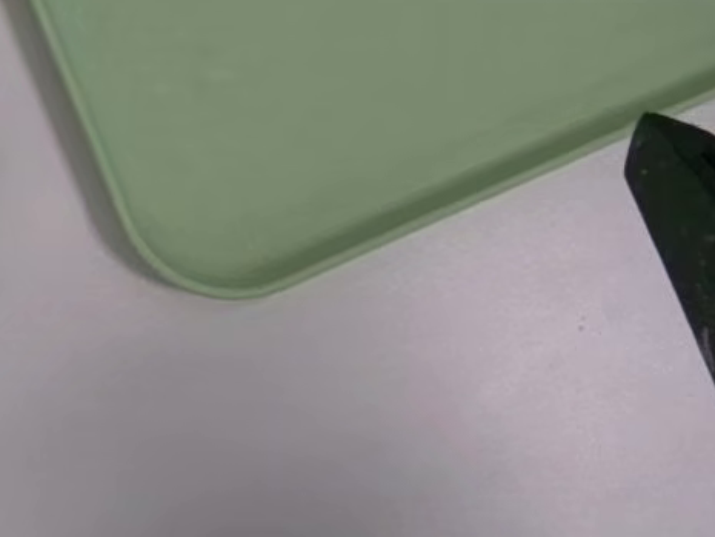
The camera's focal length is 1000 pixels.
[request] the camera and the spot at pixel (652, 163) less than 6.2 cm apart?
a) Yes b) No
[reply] b
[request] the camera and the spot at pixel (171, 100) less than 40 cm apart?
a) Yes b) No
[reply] a
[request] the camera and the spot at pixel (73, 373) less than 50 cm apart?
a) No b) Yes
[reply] b
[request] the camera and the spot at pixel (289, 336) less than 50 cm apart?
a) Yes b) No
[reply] a
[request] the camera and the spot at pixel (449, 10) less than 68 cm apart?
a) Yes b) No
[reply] a
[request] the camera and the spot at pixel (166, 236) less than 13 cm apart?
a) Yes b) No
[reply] b
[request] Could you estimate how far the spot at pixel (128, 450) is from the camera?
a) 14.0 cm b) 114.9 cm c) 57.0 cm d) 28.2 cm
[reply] d
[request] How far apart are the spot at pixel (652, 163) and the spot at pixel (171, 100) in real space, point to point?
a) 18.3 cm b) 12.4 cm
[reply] a
